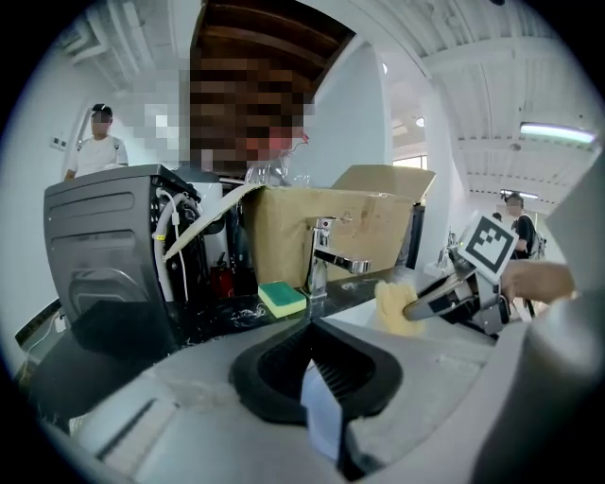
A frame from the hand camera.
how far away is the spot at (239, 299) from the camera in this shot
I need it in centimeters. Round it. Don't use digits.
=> twenty-six centimetres
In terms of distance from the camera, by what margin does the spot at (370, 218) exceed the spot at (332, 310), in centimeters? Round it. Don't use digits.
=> eleven centimetres
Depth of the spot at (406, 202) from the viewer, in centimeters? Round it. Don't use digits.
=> forty-three centimetres
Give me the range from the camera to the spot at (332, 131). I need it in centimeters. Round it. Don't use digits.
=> one hundred eight centimetres
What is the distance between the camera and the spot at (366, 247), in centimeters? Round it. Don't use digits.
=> forty-one centimetres
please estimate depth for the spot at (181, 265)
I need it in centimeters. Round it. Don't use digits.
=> thirty-seven centimetres
